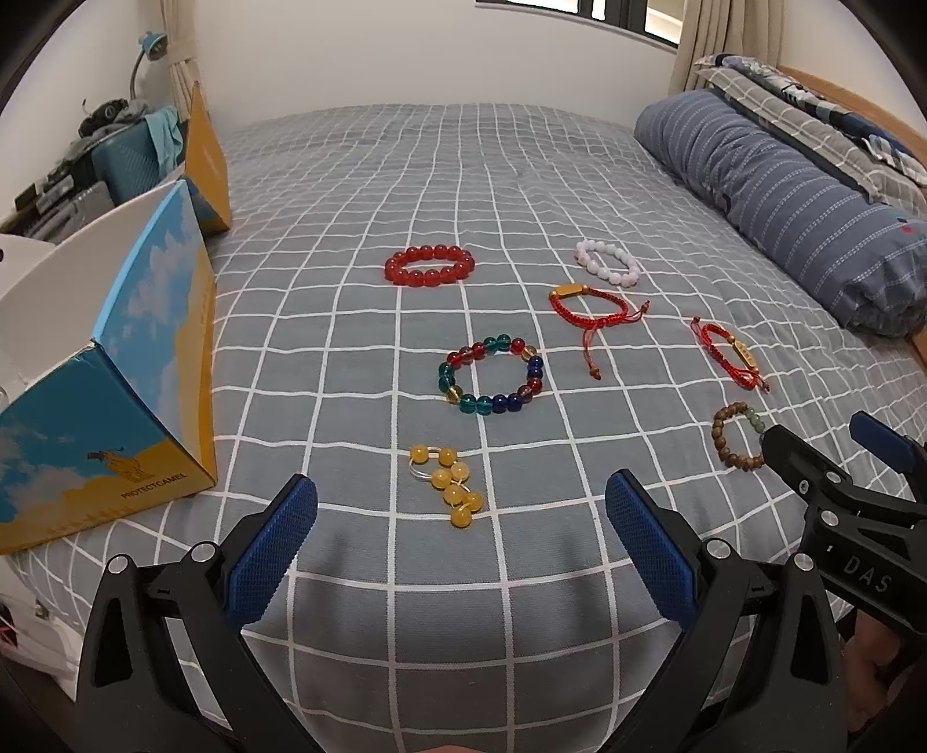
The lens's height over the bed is seventeen centimetres.
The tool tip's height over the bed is four centimetres.
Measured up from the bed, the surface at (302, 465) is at zero centimetres.
